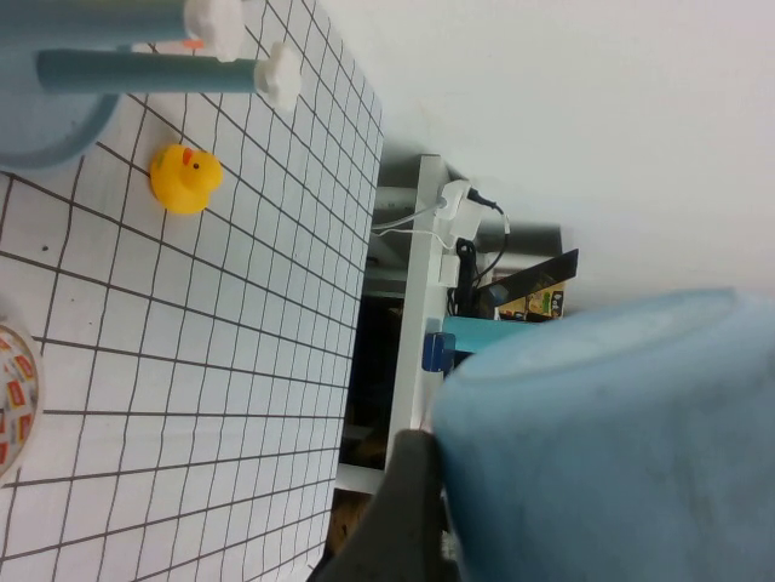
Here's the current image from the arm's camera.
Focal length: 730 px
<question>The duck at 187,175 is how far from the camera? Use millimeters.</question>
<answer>470</answer>
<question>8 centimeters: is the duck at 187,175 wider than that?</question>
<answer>No</answer>
